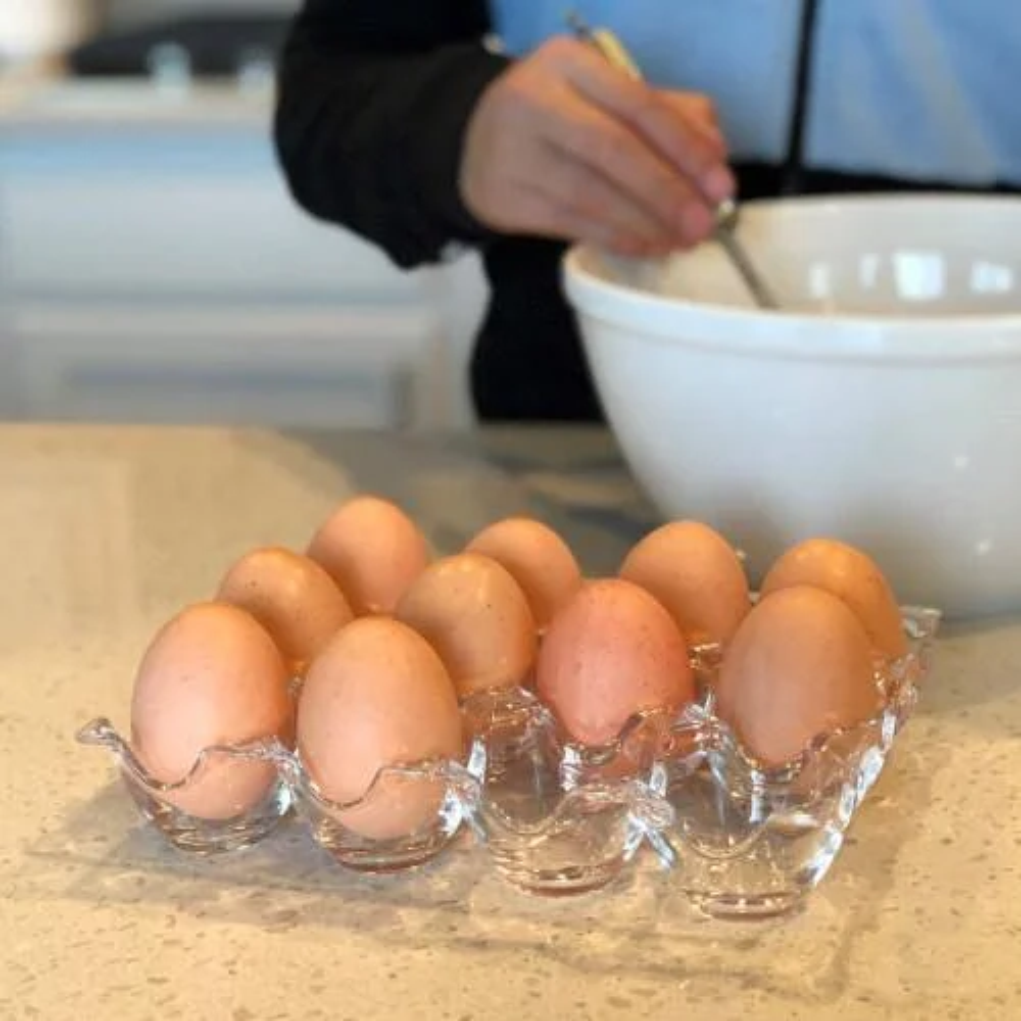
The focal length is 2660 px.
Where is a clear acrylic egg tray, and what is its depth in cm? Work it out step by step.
Pixel: (580, 797)
Endpoints: (139, 809), (881, 772)
Size in the image = √((881 − 139)² + (809 − 772)²) = 743 px
True size ≈ 20.4 cm
Depth = focal length × true size / size in the image = 2660 × 20.4 / 743 = 73.0 cm
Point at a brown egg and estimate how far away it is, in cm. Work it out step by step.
Pixel: (211, 707)
Endpoints: (207, 817), (213, 603)
Size in the image = √((213 − 207)² + (817 − 603)²) = 214 px
True size ≈ 6.0 cm
Depth = focal length × true size / size in the image = 2660 × 6.0 / 214 = 74.6 cm
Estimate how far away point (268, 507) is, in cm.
107.7
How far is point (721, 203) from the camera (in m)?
1.020
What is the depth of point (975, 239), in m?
1.055
